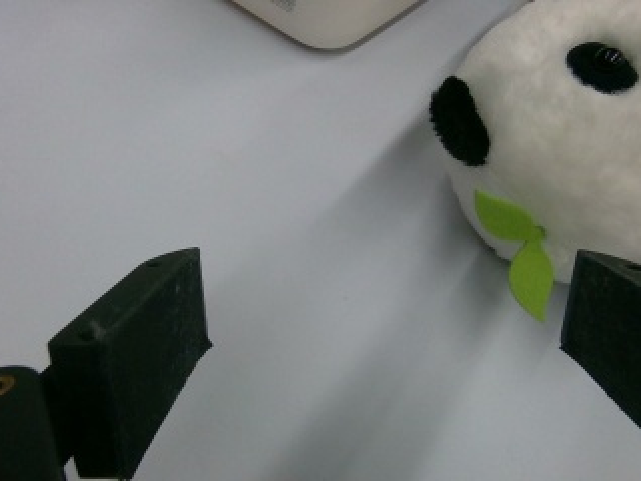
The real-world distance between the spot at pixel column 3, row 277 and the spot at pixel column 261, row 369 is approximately 125 mm.
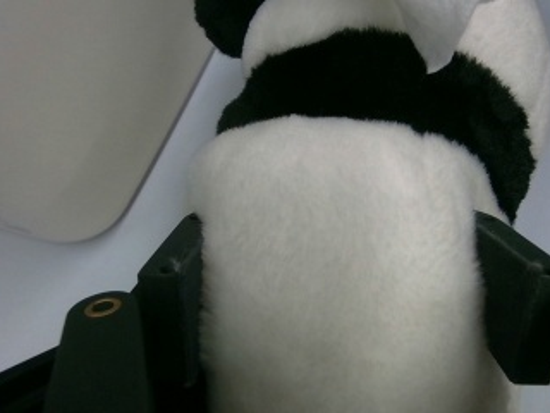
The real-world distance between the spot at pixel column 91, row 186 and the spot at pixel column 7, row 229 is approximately 70 mm.
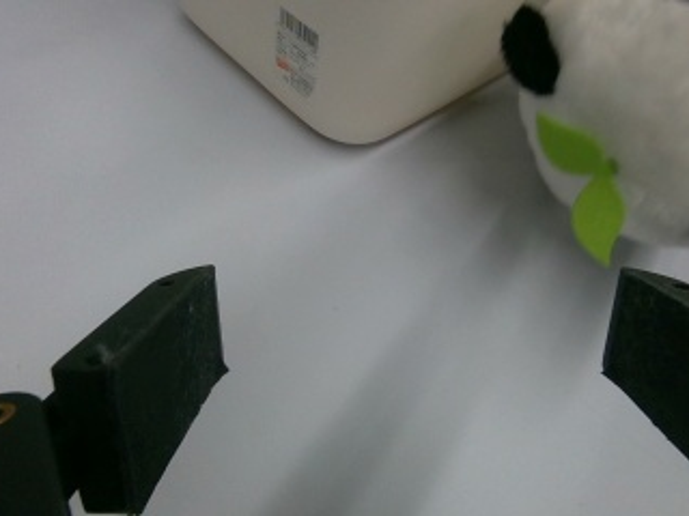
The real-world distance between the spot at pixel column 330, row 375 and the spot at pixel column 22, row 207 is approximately 148 mm.
